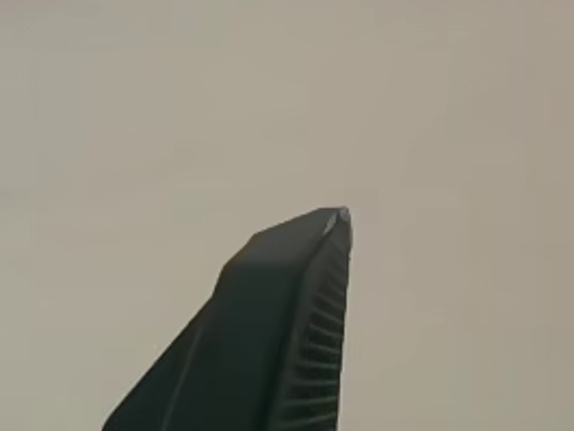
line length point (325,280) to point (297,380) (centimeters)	1.4
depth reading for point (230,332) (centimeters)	7.4
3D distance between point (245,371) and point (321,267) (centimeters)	1.7
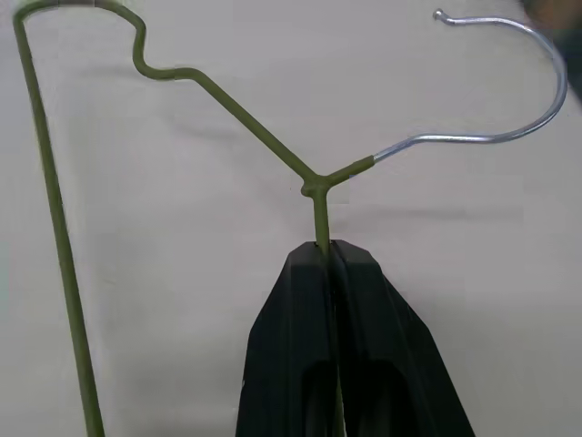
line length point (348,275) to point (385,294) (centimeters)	0.8
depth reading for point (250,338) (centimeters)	6.5
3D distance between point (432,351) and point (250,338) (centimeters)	3.2
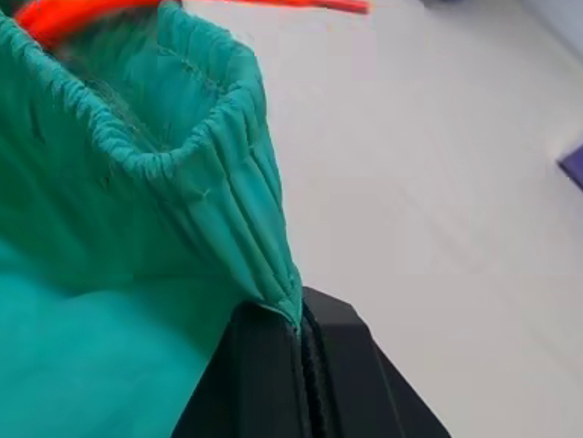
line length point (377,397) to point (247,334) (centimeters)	1.7
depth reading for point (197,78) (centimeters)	9.6
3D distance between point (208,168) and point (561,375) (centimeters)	29.7
